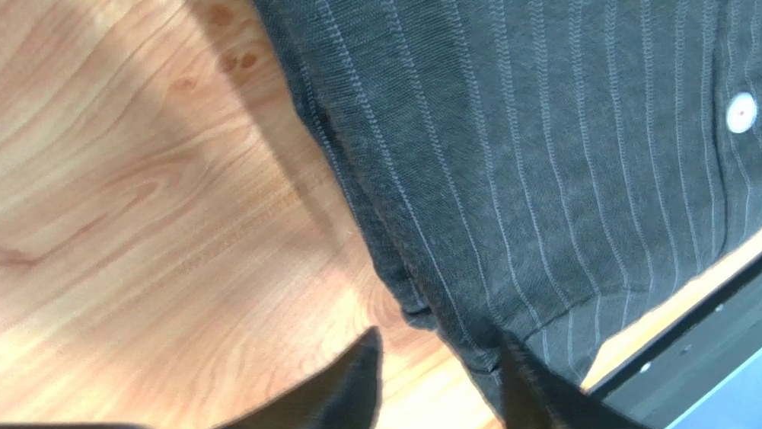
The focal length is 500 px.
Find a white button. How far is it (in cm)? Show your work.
Pixel: (741, 115)
Edges: (734, 133), (749, 94)
Span in pixels = √((749 - 734)² + (133 - 94)²) = 42 px
Actual span ≈ 1.5 cm
Distance from the camera = focal length · actual span / span in pixels = 500 · 1.5 / 42 = 17.9 cm
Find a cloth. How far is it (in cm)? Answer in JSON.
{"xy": [554, 184], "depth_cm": 16.3}
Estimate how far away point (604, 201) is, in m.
0.176
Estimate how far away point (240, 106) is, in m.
0.129
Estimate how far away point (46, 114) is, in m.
0.110
